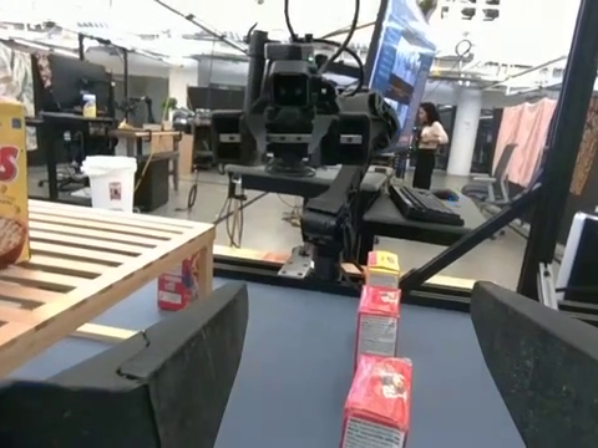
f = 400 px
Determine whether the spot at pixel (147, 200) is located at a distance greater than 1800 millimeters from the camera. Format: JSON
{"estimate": true}
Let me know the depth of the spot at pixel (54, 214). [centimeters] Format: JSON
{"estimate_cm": 47.7}
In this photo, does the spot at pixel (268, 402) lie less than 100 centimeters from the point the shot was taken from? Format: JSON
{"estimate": true}
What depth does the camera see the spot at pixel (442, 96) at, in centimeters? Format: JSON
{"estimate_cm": 469.2}
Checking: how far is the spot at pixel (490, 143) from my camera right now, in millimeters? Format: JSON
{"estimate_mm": 4770}
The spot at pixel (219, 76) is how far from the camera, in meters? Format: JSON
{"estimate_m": 5.192}
